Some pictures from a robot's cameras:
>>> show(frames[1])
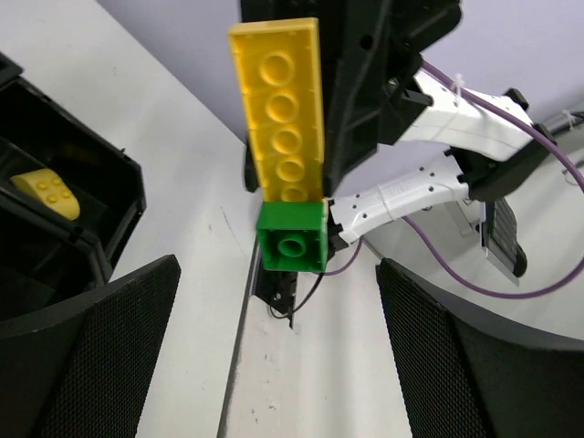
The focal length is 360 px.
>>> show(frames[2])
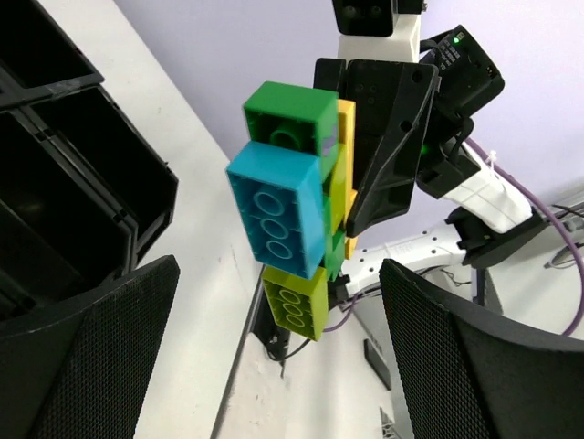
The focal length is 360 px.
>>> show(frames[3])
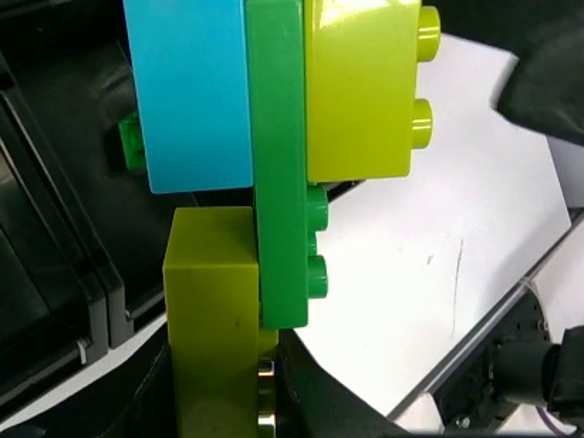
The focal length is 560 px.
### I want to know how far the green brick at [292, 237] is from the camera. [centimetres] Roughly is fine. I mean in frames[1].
16 cm

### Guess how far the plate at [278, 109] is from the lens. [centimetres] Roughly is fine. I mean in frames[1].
15 cm

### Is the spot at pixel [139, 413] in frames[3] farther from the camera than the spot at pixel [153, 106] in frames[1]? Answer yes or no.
no

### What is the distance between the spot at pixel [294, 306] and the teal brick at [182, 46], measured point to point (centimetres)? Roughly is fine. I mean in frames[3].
5 cm

